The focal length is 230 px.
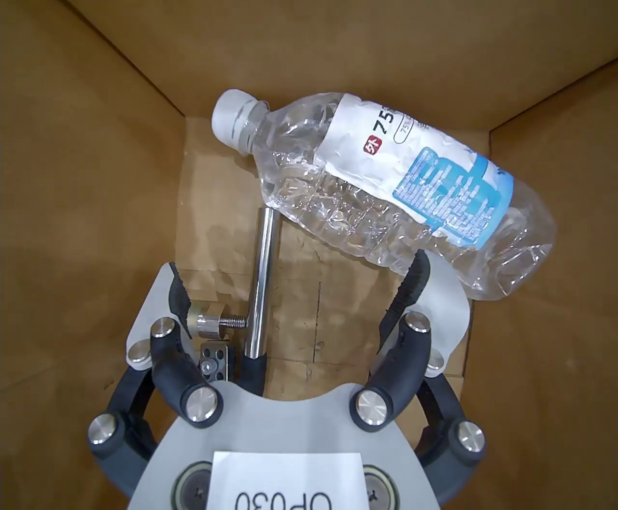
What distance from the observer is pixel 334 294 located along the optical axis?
166mm

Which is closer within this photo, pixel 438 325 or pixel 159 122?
pixel 438 325

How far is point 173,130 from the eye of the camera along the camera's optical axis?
16.0 cm

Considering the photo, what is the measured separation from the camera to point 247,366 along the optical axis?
16.4 cm

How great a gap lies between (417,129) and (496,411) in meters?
0.170

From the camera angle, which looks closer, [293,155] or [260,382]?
[293,155]

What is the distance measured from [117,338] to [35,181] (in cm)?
10.0

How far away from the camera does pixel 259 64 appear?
0.382ft

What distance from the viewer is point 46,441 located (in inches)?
4.15

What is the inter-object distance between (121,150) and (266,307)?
0.418 feet

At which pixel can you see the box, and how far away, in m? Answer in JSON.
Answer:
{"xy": [73, 145], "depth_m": 0.102}

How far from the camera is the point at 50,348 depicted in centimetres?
10.9

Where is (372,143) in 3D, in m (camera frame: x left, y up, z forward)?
(-0.039, 0.054, 0.112)

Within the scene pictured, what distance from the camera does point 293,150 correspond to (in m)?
0.125

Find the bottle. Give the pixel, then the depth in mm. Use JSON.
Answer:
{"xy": [310, 193], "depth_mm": 132}

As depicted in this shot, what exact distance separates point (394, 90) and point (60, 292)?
0.661 ft

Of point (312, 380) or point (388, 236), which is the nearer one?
point (388, 236)

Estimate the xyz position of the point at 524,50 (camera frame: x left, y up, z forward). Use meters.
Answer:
(-0.098, 0.086, 0.083)

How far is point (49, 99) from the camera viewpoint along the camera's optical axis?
88 mm

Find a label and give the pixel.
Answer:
(434, 179)
